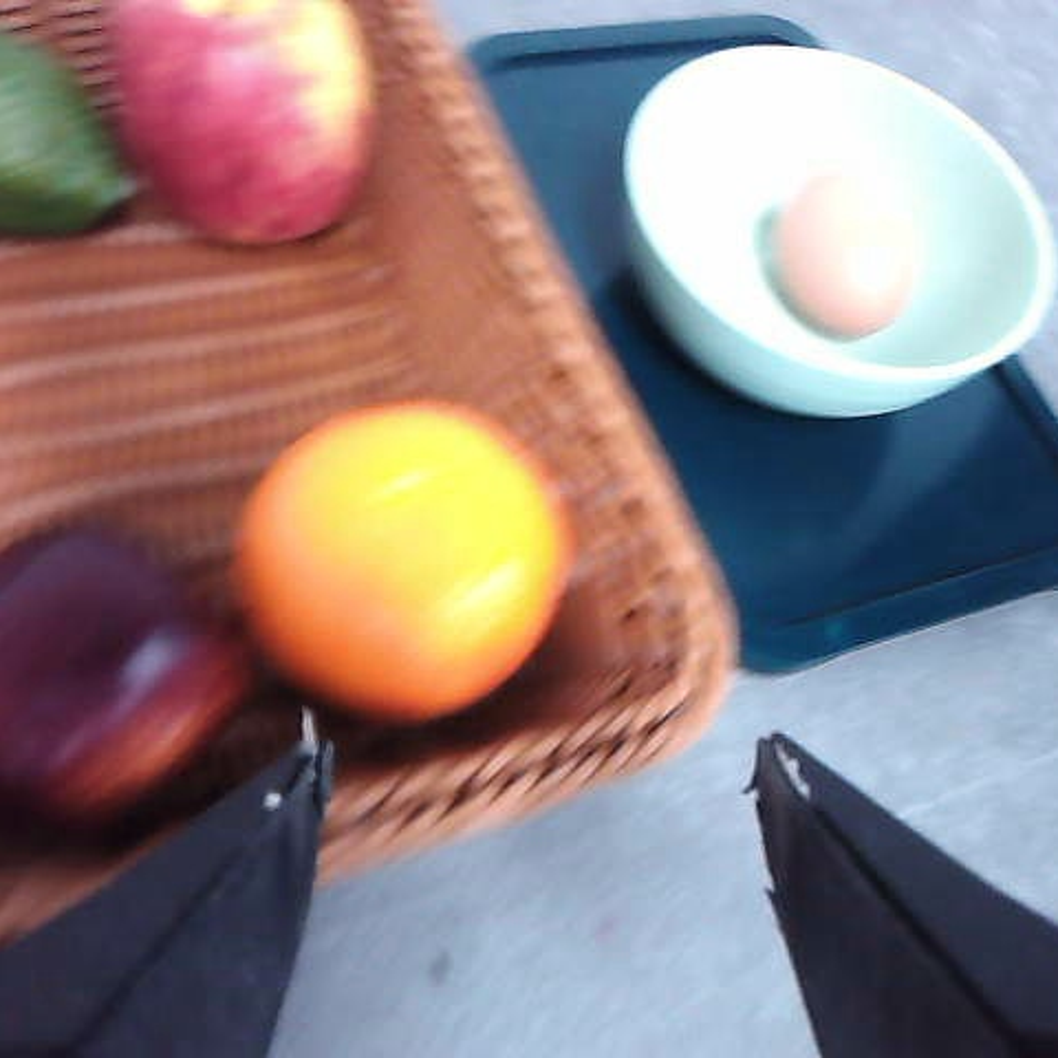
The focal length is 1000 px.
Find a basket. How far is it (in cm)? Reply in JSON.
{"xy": [115, 375], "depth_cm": 29.3}
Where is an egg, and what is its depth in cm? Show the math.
Pixel: (845, 236)
Edges: (835, 335), (853, 177)
Apparent size = sqrt((853 - 835)^2 + (335 - 177)^2) = 159 px
Real size ≈ 6.0 cm
Distance from the camera = focal length * real size / apparent size = 1000 * 6.0 / 159 = 37.7 cm
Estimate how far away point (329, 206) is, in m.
0.30
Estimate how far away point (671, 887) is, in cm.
27.2
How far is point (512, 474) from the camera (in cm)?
23.5
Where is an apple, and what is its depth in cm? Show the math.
Pixel: (243, 93)
Edges: (120, 121), (371, 121)
Apparent size = 371 - 120 = 251 px
Real size ≈ 6.9 cm
Distance from the camera = focal length * real size / apparent size = 1000 * 6.9 / 251 = 27.5 cm
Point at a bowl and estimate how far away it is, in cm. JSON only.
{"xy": [737, 126], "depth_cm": 36.2}
